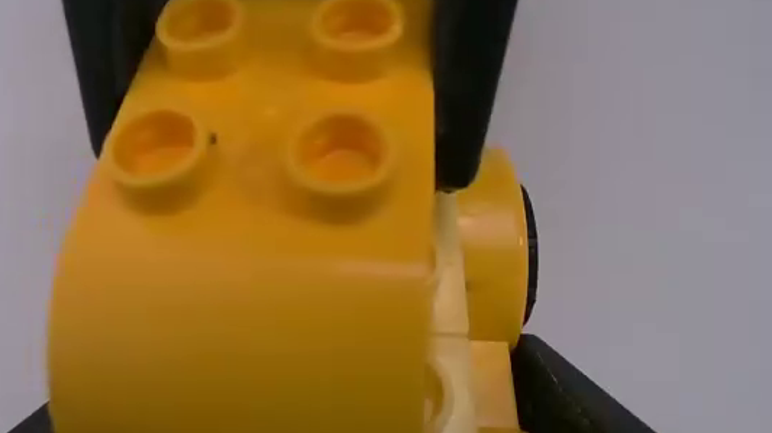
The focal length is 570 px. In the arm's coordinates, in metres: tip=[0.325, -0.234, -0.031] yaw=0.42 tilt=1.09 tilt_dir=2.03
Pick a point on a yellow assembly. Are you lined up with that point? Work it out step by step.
Yellow assembly: at (235, 349)
Going straight down, the gripper lands at: (323, 371)
Gap right in the image ≈ -0.003 m
Gap up in the image ≈ -0.013 m (measured parallel to the ground, though from here the point appears above the landing spot)
Image right, in the arm's axes = (cos(yaw), sin(yaw)) = (cos(0.42), sin(0.42)) = (0.913, 0.408)
Image up, in the arm's axes = (-sin(yaw), cos(yaw)) = (-0.408, 0.913)
Move = gap right · image right + gap up · image up = -0.003 · (0.913, 0.408) + (-0.013) · (-0.408, 0.913) = (0.003, -0.013) m
New position = tip + move = (0.325, -0.234) + (0.003, -0.013) = (0.328, -0.247) m
Distance to move = √(0.003² + (-0.013)²) = 0.013 m
Lined up (within 0.02 m)? 0.013 < 0.02, so yes
